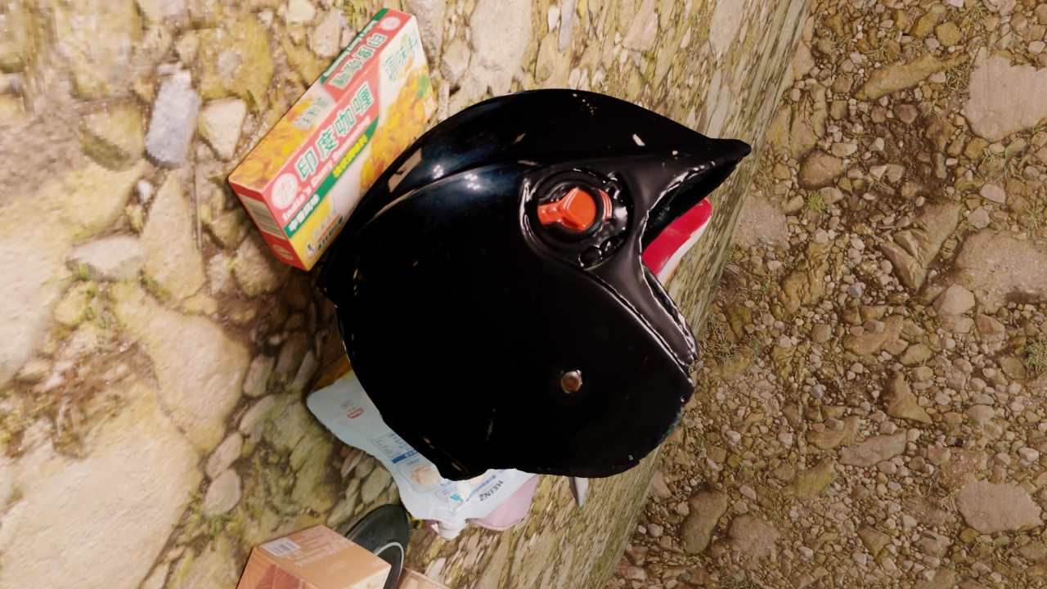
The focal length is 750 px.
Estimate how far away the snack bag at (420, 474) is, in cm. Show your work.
Edge pixels: (308, 394), (516, 523)
Actual size ≈ 19.4 cm
Size in the image = √((516 − 308)² + (523 − 394)²) = 245 px
Depth = focal length × actual size / size in the image = 750 × 19.4 / 245 = 59.4 cm
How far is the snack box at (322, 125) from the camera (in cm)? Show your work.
Edge pixels: (423, 51), (259, 231)
Actual size ≈ 15.1 cm
Size in the image = √((423 − 259)² + (231 − 51)²) = 244 px
Depth = focal length × actual size / size in the image = 750 × 15.1 / 244 = 46.4 cm
